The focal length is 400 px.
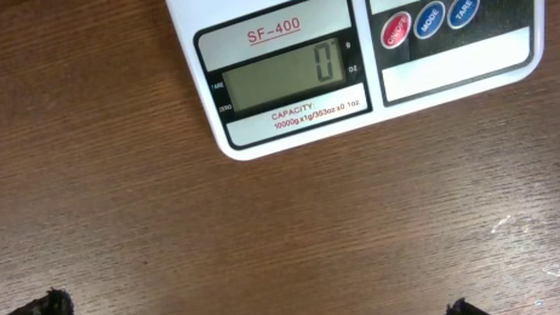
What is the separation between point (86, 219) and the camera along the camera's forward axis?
0.210 metres

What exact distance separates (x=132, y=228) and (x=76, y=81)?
81mm

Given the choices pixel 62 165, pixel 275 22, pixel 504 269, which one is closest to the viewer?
pixel 275 22

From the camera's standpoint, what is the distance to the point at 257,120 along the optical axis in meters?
0.183

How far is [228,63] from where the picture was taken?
0.174 meters

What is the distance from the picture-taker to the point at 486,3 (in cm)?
17.2

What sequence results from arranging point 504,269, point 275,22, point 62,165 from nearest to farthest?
1. point 275,22
2. point 62,165
3. point 504,269

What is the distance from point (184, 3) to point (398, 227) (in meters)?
0.155

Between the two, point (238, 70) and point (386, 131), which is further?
point (386, 131)

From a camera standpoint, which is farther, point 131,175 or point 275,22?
point 131,175

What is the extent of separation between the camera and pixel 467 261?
0.732 feet

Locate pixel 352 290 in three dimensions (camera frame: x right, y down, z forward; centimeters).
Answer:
(4.2, 7.7, 22.5)

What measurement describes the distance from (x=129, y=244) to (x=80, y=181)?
0.043 m

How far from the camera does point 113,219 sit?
0.211 meters

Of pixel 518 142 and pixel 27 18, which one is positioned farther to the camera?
pixel 518 142

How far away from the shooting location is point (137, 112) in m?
0.197

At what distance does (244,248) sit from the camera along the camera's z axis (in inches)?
8.55

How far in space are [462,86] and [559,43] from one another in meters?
0.057

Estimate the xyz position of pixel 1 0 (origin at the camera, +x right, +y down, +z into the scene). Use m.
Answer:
(-0.131, -0.074, 0.183)

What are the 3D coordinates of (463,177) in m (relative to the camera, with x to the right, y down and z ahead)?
(0.097, 0.011, 0.211)

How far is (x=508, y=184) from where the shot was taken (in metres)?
0.213

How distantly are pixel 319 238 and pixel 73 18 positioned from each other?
0.166 m

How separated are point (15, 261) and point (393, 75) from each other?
22.7 centimetres
